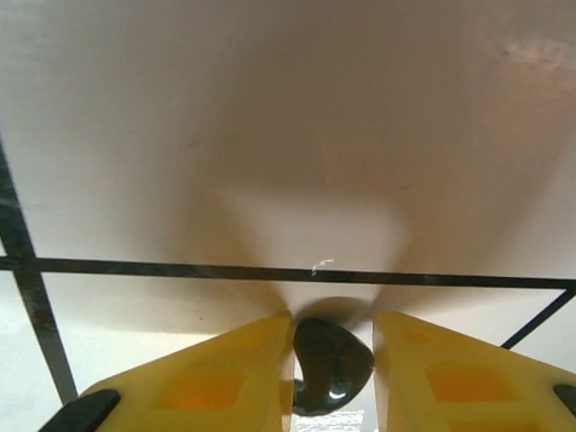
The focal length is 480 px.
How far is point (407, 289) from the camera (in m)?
0.089
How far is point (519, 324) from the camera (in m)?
0.108
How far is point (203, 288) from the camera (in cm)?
8.0
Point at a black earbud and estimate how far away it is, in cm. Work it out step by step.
Position in the image: (328, 356)
Opposite edges: (333, 321), (333, 410)
Apparent size = 410 - 321 = 89 px
True size ≈ 1.7 cm
Distance from the camera = focal length × true size / apparent size = 480 × 1.7 / 89 = 9.2 cm
